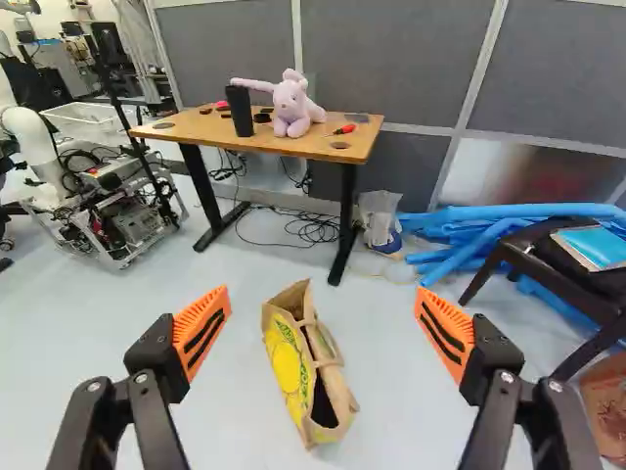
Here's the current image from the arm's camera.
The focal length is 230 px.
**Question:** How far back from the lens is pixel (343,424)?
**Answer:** approximately 0.571 metres

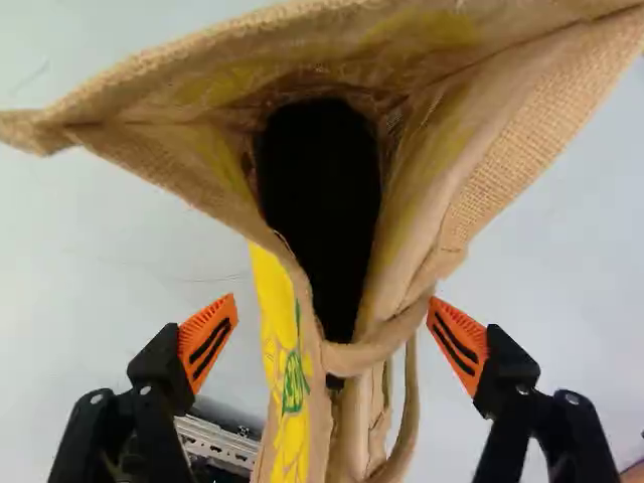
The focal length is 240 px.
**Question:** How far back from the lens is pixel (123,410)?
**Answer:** approximately 0.102 metres

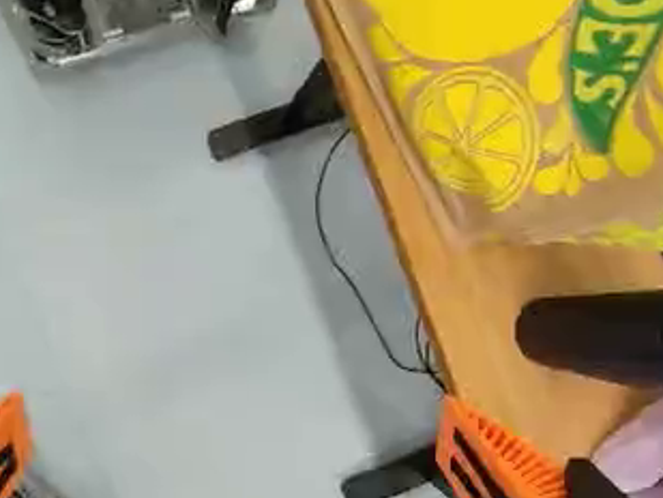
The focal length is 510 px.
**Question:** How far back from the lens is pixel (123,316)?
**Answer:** approximately 1.046 metres

